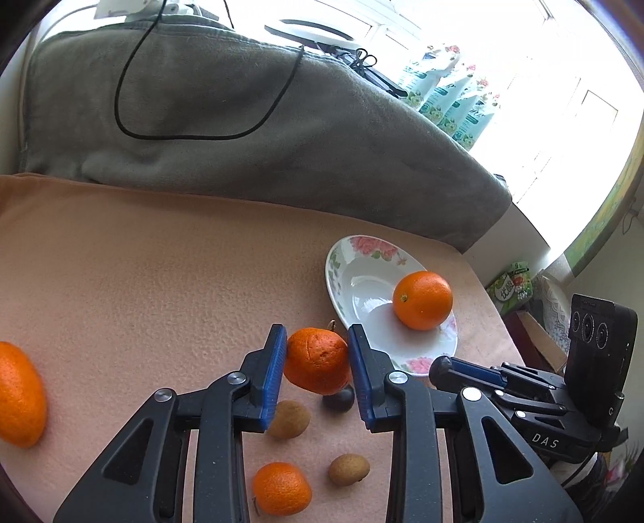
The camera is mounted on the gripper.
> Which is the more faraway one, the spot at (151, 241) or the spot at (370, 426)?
The spot at (151, 241).
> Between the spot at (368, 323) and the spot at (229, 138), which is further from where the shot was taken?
The spot at (368, 323).
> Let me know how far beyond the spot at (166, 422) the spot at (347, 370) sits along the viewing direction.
6.0 centimeters.
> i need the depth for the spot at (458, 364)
16.0 centimeters.
